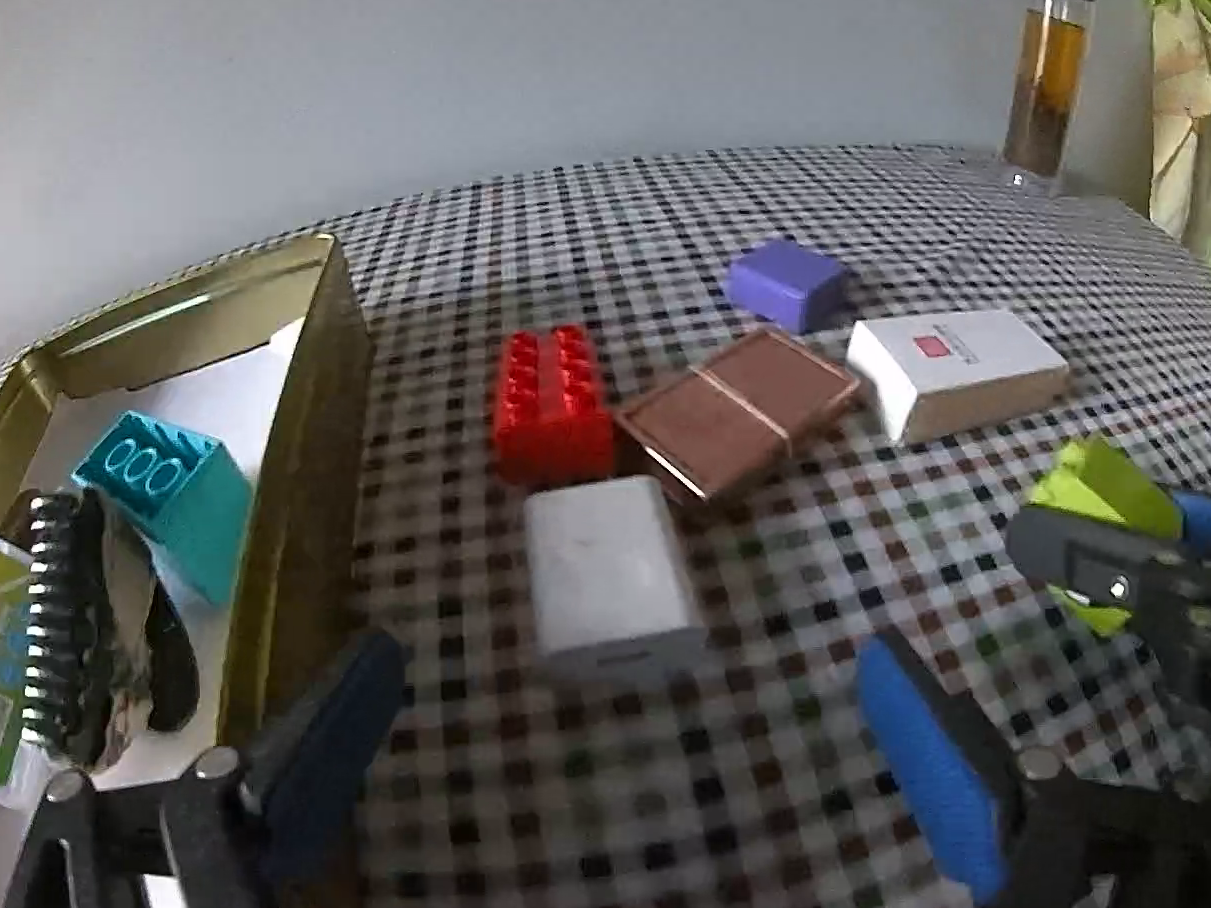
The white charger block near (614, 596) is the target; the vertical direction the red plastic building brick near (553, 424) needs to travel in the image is down.
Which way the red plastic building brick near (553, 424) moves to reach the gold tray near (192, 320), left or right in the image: left.
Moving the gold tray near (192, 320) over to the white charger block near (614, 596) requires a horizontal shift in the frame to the right.
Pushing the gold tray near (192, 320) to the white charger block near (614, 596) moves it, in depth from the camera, closer
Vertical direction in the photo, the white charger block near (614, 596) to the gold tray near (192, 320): up.
